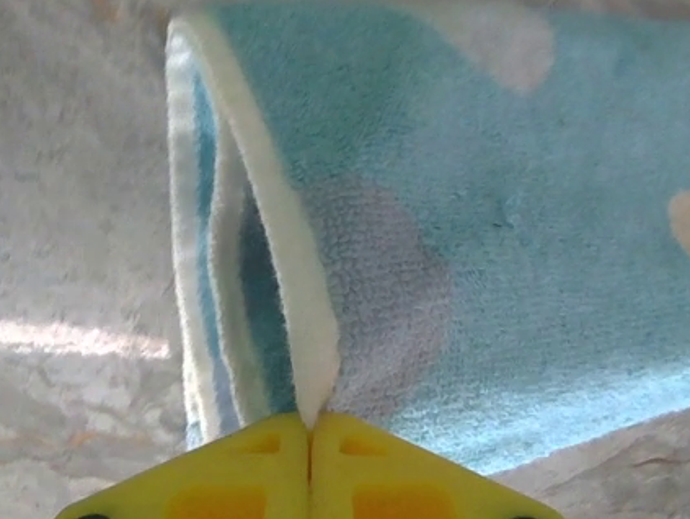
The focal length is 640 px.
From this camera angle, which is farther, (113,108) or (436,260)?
(113,108)

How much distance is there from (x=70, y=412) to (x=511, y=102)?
0.433ft

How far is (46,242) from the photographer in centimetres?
14.6

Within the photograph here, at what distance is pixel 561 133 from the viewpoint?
5.99 inches

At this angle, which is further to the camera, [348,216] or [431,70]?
[431,70]

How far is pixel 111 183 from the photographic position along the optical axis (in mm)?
150

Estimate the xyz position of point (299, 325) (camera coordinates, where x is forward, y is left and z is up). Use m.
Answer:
(0.094, 0.007, -0.009)

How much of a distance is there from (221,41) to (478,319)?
0.233 ft

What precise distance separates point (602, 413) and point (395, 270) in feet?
0.18

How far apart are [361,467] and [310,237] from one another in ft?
0.13

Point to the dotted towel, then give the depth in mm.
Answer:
(552,242), 134 mm

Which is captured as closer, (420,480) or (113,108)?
(420,480)

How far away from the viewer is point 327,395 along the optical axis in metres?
0.09

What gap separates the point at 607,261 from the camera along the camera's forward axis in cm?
14.0

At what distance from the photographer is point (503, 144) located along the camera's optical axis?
14.0 cm

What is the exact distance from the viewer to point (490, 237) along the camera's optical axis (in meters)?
0.13

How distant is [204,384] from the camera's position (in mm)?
163

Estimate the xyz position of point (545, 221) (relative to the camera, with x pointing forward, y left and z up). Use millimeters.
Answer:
(136, -42, 8)
